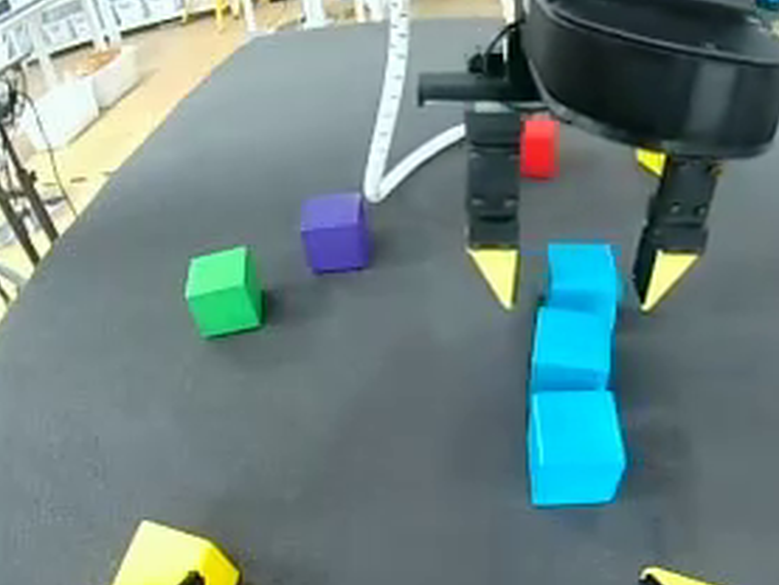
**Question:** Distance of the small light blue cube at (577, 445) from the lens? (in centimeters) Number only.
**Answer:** 19.4

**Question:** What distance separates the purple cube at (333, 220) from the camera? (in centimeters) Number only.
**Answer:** 28.9

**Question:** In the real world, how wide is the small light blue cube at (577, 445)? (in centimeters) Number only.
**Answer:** 3.2

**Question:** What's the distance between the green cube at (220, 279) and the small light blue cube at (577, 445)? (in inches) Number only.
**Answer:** 7.1

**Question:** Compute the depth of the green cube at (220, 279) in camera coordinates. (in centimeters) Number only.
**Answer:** 26.6

